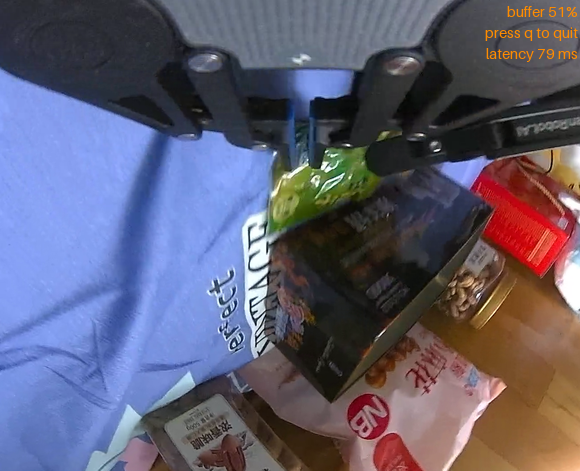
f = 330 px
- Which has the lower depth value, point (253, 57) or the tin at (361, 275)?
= point (253, 57)
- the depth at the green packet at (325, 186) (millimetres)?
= 202
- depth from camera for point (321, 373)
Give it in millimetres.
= 235
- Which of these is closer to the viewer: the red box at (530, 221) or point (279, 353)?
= point (279, 353)
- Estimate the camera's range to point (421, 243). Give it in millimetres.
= 219
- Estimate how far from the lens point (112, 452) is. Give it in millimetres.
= 195
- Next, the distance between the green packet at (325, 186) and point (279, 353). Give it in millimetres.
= 181
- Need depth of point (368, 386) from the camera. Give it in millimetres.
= 279
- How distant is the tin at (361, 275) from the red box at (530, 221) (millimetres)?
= 436
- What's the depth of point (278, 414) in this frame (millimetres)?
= 279
